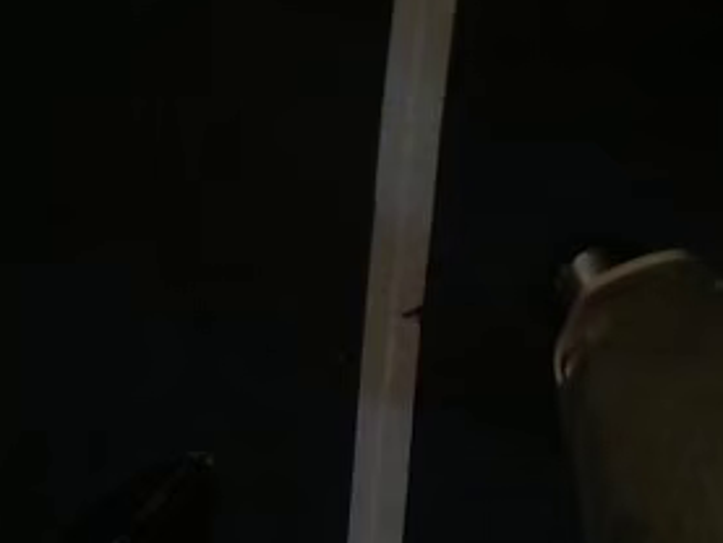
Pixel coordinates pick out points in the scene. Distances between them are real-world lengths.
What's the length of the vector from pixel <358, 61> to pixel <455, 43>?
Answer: 5.6 cm
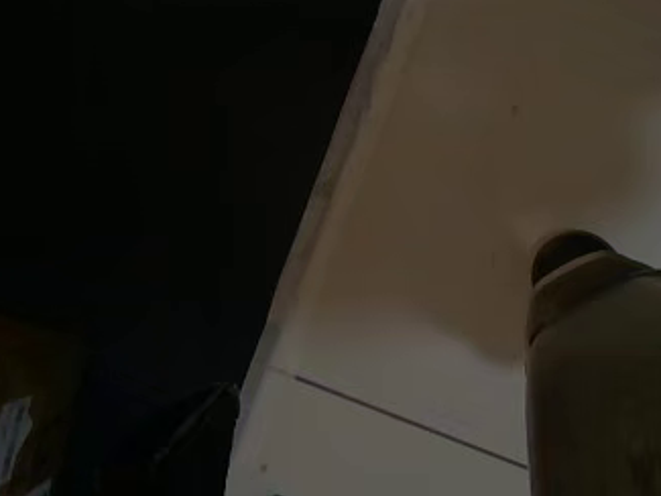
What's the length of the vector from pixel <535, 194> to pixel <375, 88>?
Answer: 13.9 cm
